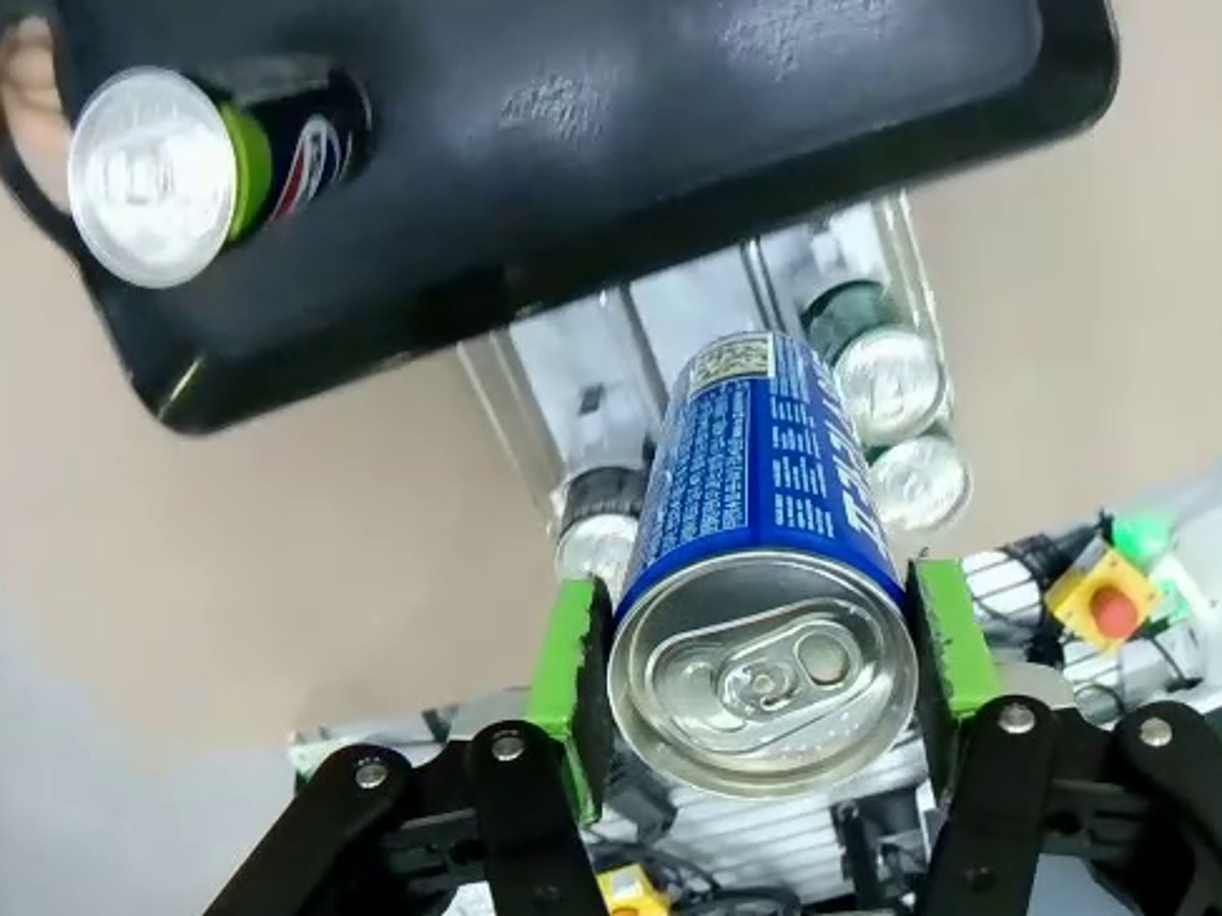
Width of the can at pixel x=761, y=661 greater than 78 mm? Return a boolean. false
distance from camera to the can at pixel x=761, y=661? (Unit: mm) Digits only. 131
